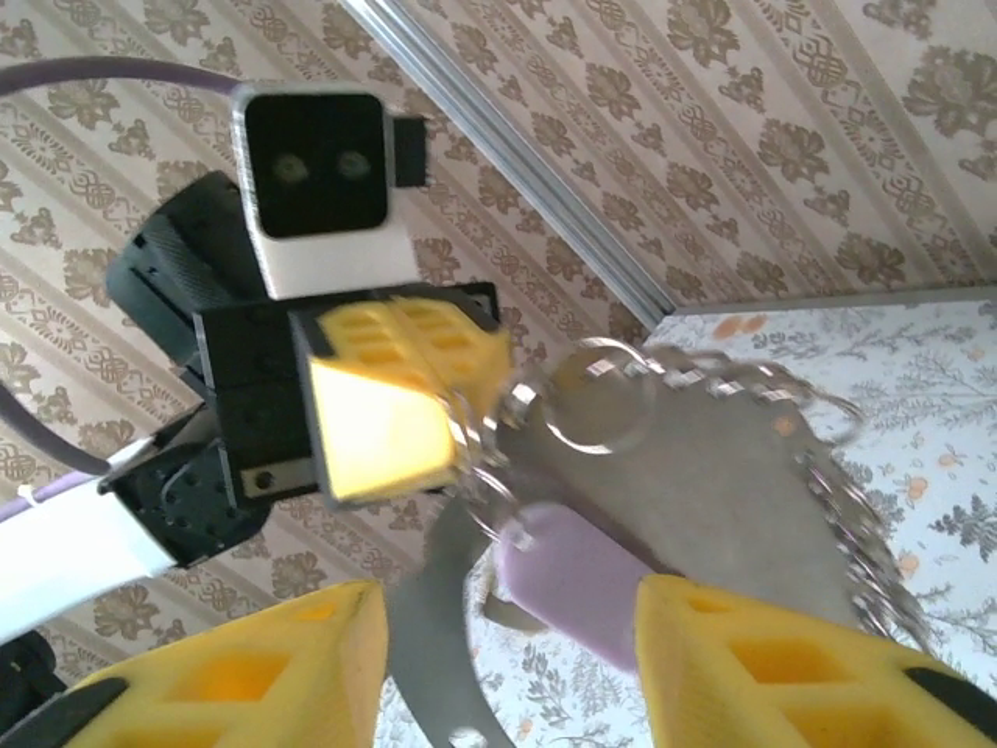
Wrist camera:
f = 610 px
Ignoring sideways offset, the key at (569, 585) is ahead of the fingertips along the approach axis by 0.024 m.
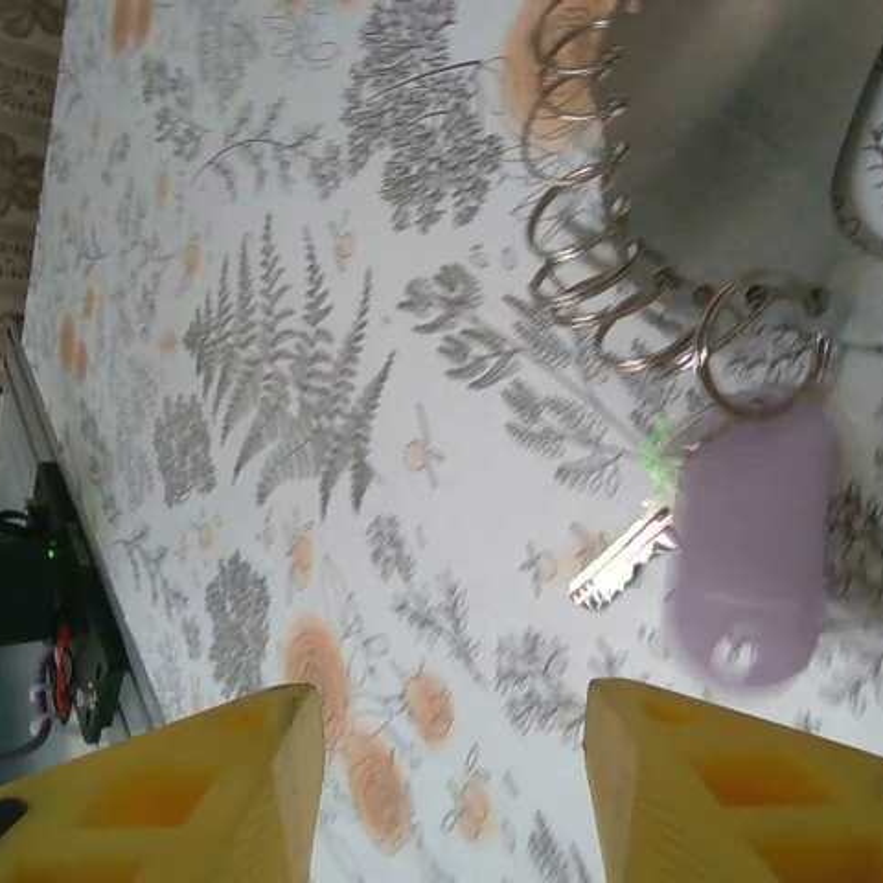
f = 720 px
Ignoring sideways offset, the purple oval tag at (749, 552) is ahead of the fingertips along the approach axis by 0.034 m.
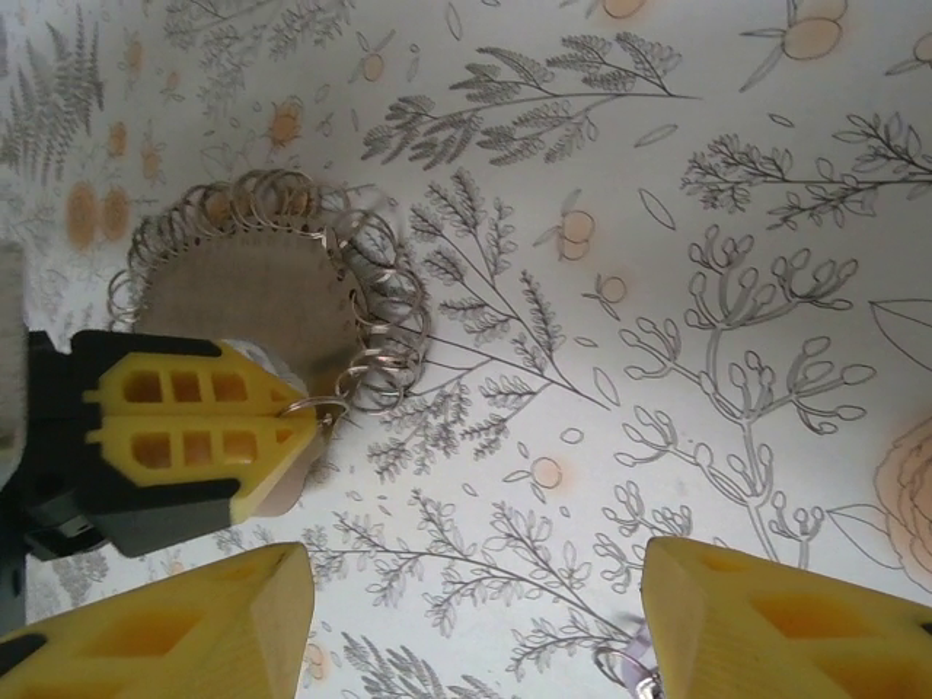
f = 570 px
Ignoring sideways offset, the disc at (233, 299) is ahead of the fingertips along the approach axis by 0.158 m.
